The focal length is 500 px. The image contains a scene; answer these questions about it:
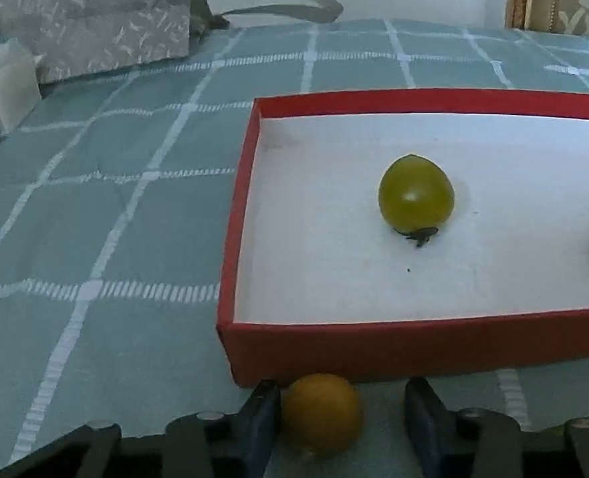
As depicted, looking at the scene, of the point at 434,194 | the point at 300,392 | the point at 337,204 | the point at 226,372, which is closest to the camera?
the point at 300,392

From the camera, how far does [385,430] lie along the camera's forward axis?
0.154 m

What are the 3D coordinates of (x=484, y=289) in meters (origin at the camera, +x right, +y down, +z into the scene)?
(0.080, 0.021, 0.201)

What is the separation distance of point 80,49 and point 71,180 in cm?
23.2

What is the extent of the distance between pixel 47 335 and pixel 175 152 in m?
0.164

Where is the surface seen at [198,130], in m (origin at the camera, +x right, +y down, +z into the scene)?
(-0.069, -0.078, 0.350)

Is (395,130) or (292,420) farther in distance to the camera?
(395,130)

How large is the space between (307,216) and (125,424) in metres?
0.133

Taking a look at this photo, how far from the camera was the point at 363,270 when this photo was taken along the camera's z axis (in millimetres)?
216

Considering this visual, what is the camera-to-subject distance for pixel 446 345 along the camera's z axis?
0.509 feet

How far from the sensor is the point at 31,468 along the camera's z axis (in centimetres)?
7.5

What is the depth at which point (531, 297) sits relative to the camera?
194mm

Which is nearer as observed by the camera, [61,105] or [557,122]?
[557,122]

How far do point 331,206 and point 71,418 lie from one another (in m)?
0.158

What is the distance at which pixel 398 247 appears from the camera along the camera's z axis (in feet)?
0.741

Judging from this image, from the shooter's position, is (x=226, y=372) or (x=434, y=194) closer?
(x=226, y=372)

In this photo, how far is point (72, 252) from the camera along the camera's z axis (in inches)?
9.72

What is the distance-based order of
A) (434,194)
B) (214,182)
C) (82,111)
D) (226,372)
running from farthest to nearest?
(82,111), (214,182), (434,194), (226,372)

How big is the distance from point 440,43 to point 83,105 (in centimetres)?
37.1

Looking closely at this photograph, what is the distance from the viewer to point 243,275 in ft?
0.707

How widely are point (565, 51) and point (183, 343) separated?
0.545m

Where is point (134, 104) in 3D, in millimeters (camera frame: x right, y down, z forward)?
(-139, -116, 406)

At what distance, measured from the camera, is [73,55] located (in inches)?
18.21
